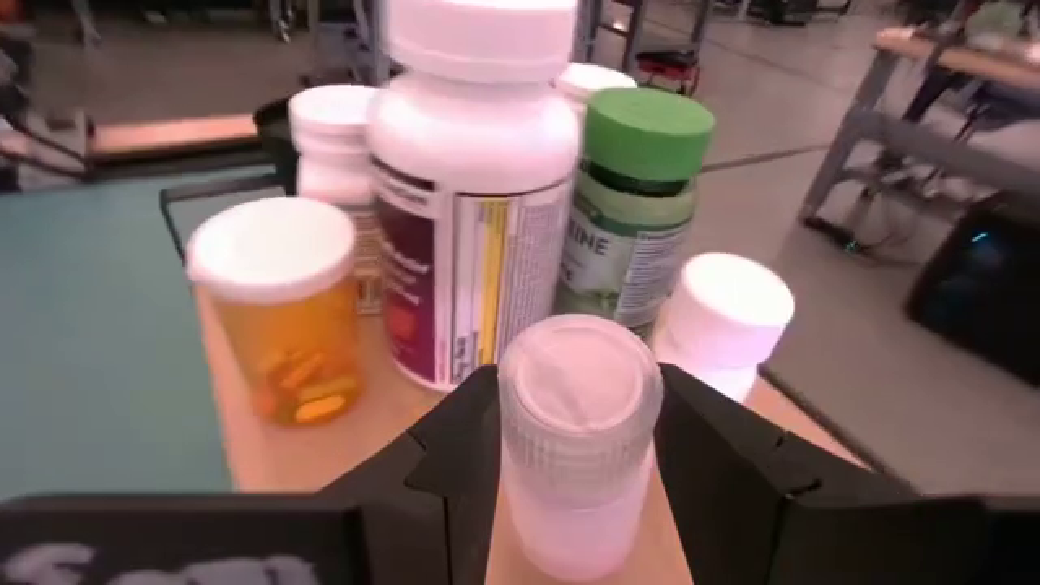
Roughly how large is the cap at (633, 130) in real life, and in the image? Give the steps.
Actual size ~ 4.0 cm
Edge pixels: (586, 119), (706, 149)
Size in pixels = sqrt((706 - 586)**2 + (149 - 119)**2) = 124 px
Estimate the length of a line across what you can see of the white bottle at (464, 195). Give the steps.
Actual size ~ 5.5 cm
Edge pixels: (377, 195), (569, 195)
Size in pixels = 569 - 377 = 192 px
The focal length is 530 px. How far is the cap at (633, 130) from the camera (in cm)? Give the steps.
Depth = focal length * actual size / size in pixels = 530 * 4.0 / 124 = 17.1 cm
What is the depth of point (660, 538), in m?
0.15
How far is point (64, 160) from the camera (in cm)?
51.3
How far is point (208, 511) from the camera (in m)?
0.04
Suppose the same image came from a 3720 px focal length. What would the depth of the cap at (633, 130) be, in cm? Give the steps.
Depth = focal length * actual size / size in pixels = 3720 * 4.0 / 124 = 120.0 cm
